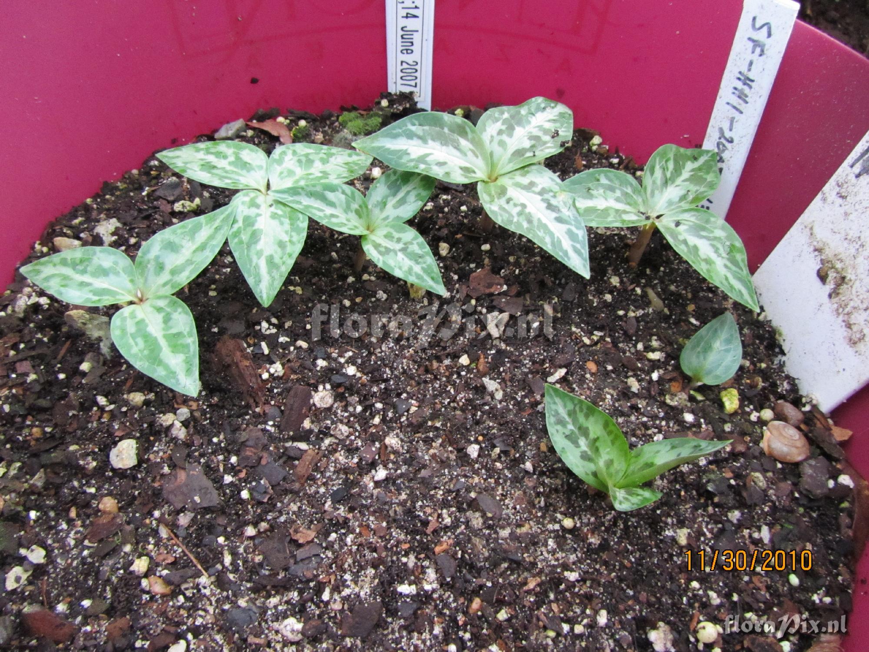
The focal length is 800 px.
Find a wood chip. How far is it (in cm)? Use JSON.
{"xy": [240, 370], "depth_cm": 24.1}
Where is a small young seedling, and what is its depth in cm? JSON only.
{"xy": [497, 167], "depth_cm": 24.8}
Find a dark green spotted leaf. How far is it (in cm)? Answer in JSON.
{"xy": [86, 275], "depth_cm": 22.6}
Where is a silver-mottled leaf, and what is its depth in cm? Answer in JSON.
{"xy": [431, 148], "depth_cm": 24.4}
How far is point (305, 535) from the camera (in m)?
0.221
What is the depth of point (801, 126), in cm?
25.0
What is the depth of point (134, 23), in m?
0.257
